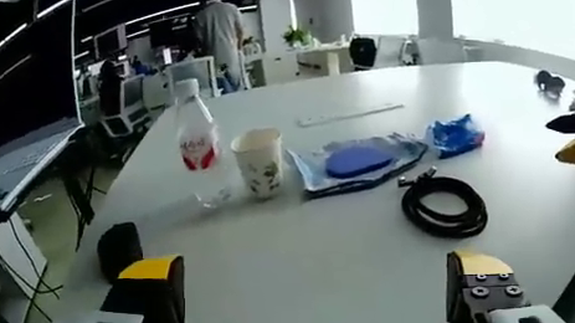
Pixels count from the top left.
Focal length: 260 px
**Is the paper cup over 10cm wide?**
No

**In camera terms, the target is the paper cup at pixel (255, 164): what left/right, up/down and forward/back move should the bottle at pixel (198, 129) make to get there? No need to be exact.**
Right: 7cm, down: 4cm, forward: 2cm

